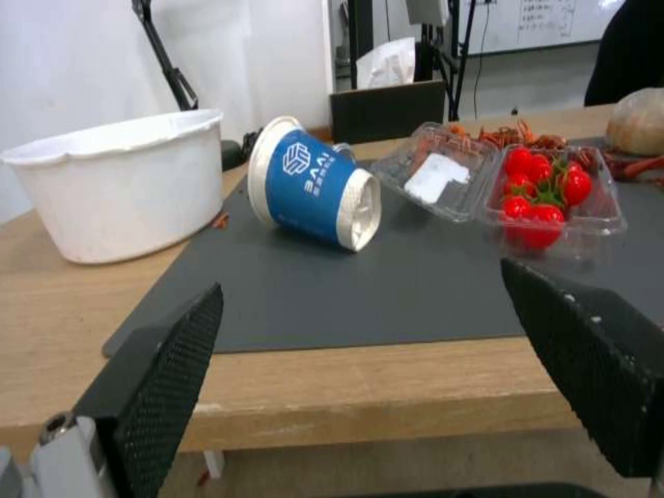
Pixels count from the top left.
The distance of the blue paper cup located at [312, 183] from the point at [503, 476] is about 1.027 m.
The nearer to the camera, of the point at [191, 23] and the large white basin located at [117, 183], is the large white basin located at [117, 183].
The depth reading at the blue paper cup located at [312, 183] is 0.306 m.
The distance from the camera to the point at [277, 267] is 0.314 m.
